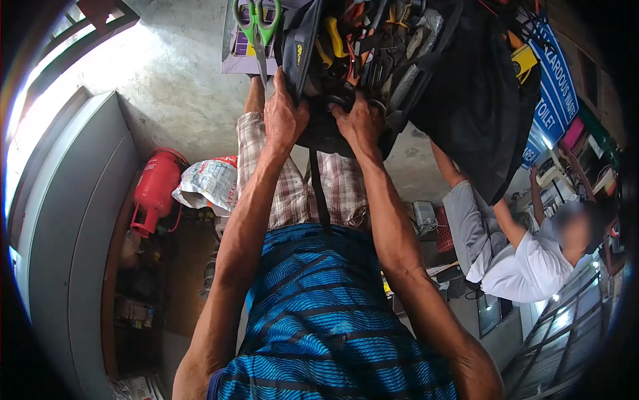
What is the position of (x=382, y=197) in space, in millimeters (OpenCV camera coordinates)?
(103, -2, 329)

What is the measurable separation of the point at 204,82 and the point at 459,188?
1.41 meters

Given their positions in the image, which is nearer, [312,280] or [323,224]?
[312,280]

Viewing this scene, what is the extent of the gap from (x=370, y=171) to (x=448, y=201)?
2.741 ft

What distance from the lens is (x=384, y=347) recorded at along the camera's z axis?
15.7 cm

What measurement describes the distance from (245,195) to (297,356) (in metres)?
0.25

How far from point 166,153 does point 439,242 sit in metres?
2.81

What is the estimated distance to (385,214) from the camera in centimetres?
32.9

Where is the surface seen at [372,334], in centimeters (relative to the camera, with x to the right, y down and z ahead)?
(5.4, 14.0, 17.2)

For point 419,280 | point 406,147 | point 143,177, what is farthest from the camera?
point 406,147

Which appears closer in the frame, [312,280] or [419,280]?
[312,280]

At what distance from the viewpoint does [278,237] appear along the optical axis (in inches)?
16.21

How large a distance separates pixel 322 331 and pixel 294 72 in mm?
401

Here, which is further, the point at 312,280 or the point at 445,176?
the point at 445,176

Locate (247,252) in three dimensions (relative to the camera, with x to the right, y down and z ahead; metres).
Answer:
(-0.119, 0.088, 0.311)

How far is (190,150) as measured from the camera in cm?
113.2

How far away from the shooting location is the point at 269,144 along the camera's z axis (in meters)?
0.33

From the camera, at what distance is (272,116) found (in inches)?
12.58

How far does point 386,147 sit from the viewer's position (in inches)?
15.08

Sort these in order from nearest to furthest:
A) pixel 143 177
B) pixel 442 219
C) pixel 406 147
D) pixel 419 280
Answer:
pixel 419 280
pixel 143 177
pixel 406 147
pixel 442 219

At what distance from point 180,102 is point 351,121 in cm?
105.1

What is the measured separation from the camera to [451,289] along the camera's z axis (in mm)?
2052

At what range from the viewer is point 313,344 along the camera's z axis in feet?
0.54
